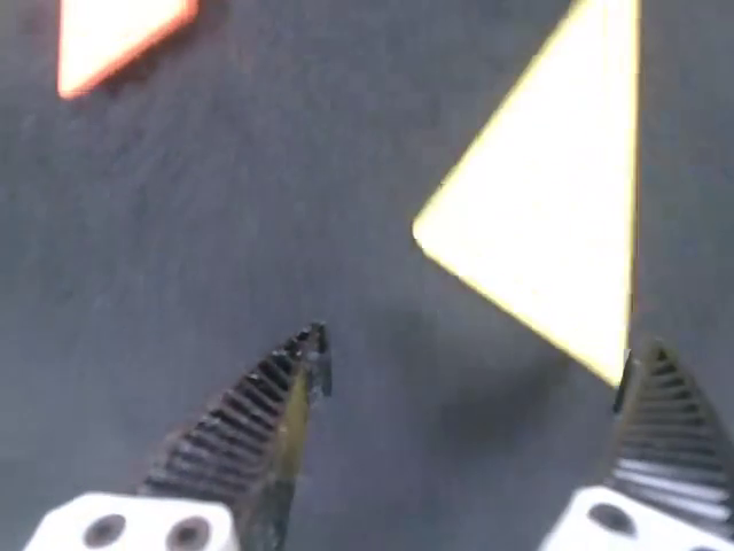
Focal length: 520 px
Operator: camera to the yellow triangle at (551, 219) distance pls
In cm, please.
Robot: Approx. 13.4 centimeters.
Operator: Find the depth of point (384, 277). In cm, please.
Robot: Approx. 14.4 centimeters.
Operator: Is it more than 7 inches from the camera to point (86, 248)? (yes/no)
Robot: No.
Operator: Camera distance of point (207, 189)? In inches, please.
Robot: Approx. 5.2 inches.
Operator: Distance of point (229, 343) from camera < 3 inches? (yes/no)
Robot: No.
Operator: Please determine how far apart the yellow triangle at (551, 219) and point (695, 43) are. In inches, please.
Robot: Approx. 2.0 inches.
